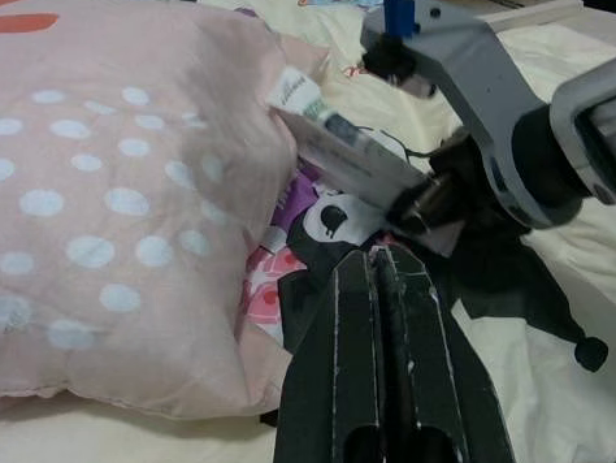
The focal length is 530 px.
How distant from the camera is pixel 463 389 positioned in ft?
0.235

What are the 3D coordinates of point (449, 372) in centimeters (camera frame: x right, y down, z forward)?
(1.9, 1.9, 7.2)

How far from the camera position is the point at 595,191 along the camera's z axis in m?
0.218

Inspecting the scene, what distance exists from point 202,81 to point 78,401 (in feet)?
0.575

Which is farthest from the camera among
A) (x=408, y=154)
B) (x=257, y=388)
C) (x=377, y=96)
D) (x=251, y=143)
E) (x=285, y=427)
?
(x=377, y=96)

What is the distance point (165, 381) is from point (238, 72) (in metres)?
0.221

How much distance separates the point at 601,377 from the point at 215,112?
0.242 m

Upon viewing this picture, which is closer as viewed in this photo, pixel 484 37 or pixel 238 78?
pixel 484 37

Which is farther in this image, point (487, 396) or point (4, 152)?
point (4, 152)

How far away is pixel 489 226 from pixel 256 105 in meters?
0.161

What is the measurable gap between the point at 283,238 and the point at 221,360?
0.126m

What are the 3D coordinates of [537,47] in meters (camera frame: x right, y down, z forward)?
(0.249, -0.200, 0.560)

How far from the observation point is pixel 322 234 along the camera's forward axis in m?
0.327

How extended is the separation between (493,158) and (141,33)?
21.8 cm

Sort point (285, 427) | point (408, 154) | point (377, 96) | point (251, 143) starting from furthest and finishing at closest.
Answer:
1. point (377, 96)
2. point (408, 154)
3. point (251, 143)
4. point (285, 427)

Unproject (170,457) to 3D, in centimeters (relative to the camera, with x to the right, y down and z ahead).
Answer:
(-5.4, 8.8, 21.5)

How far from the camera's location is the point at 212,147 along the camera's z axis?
0.265 m

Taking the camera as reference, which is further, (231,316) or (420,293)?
(231,316)

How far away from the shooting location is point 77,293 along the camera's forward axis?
20.0cm

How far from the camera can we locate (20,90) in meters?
0.247

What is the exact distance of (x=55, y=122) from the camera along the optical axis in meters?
0.234

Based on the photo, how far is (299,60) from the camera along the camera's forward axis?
0.470 meters

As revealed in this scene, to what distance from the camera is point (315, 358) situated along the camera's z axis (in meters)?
0.077
